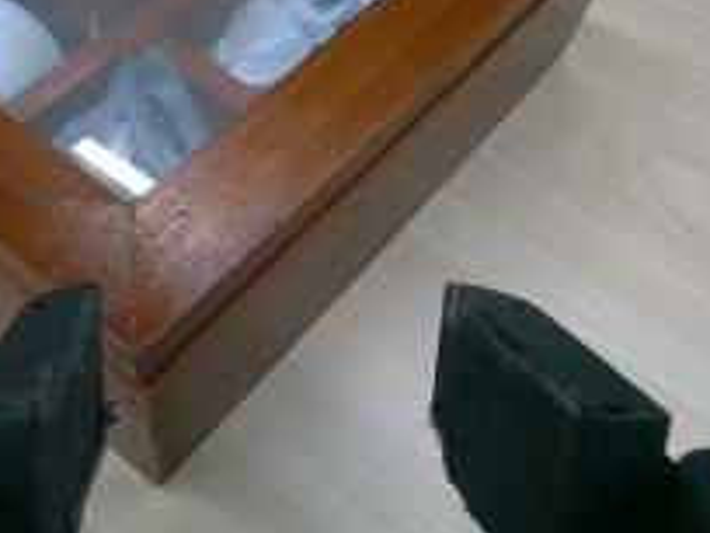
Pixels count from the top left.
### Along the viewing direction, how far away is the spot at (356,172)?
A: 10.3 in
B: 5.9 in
B

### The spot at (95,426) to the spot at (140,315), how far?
1.2 in

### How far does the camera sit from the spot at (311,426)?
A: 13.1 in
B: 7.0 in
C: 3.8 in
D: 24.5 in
B

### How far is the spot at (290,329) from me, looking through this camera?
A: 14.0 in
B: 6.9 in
B

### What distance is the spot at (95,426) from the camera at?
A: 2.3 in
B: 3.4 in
B

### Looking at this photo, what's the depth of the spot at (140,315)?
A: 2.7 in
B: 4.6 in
B

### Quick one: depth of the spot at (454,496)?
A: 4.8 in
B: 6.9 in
B

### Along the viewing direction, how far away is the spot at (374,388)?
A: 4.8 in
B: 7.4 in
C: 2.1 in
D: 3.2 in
B

